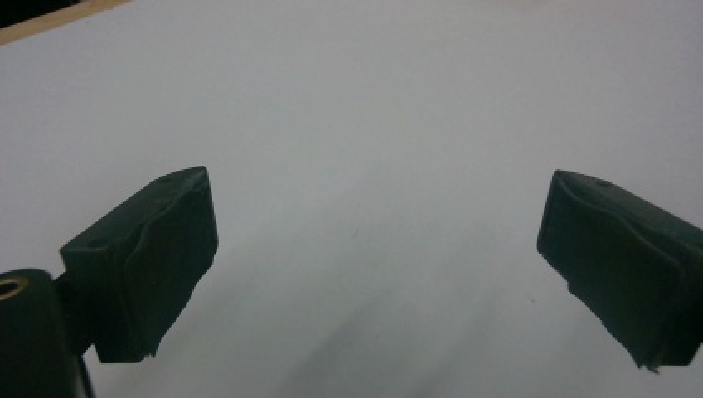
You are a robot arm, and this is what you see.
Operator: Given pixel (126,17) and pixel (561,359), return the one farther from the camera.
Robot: Pixel (126,17)
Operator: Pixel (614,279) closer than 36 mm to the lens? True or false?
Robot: False
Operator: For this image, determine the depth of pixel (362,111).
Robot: Around 215 mm
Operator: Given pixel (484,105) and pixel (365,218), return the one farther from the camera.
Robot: Pixel (484,105)
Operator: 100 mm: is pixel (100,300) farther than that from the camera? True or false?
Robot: False
